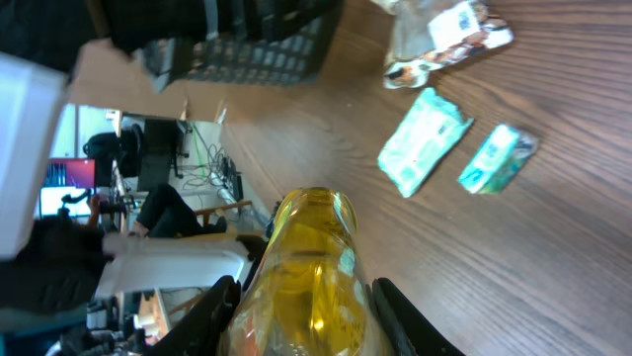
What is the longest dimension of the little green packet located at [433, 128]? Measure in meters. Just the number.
0.123

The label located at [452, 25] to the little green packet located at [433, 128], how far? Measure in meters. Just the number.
0.120

